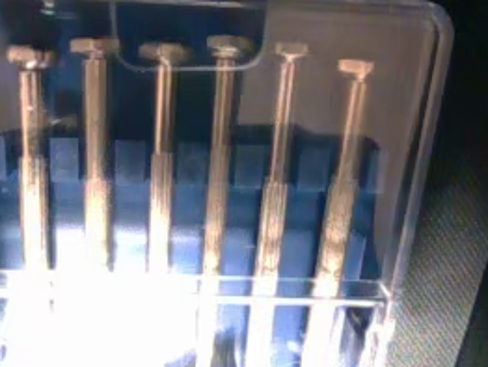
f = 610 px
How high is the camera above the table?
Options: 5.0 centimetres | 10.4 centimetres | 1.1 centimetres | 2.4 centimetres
10.4 centimetres

